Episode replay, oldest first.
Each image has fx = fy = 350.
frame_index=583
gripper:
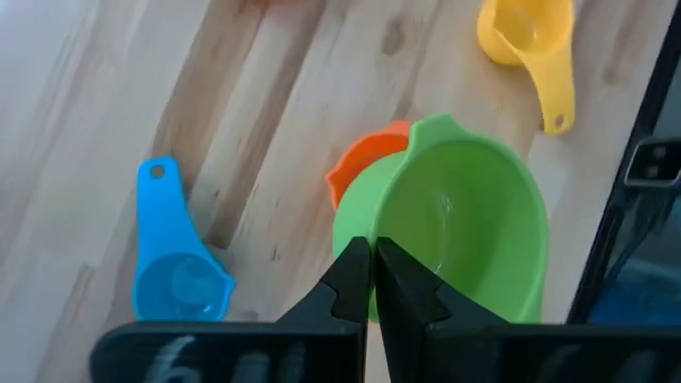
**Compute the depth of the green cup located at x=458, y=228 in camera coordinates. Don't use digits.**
fifteen centimetres

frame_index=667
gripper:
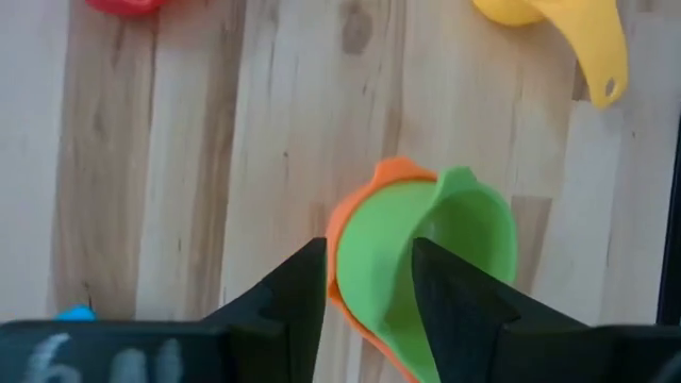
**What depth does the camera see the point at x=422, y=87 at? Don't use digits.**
twenty-two centimetres

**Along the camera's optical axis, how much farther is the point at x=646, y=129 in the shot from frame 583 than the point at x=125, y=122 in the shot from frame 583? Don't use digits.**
six centimetres

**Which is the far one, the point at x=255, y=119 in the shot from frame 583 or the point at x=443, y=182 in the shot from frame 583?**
the point at x=255, y=119 in the shot from frame 583

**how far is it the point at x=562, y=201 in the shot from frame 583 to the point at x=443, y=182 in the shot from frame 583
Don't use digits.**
twenty-four centimetres

